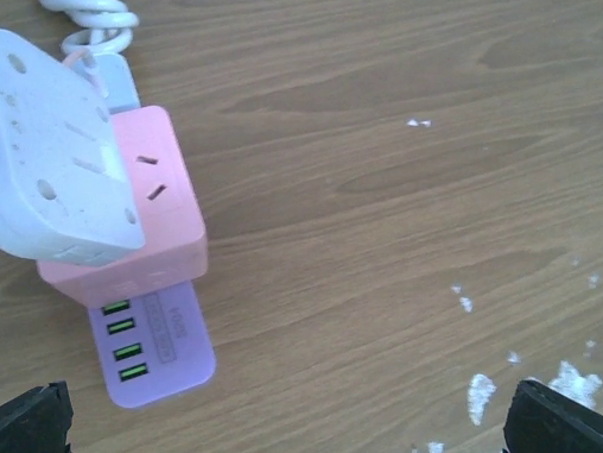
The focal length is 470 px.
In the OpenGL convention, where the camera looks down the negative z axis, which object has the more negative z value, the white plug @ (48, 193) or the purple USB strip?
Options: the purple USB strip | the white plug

the purple USB strip

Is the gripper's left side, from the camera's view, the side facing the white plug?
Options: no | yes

yes

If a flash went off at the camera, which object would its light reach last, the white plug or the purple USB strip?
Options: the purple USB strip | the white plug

the purple USB strip

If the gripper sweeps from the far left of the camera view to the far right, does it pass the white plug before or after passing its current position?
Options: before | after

before

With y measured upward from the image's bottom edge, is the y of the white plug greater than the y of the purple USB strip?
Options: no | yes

yes

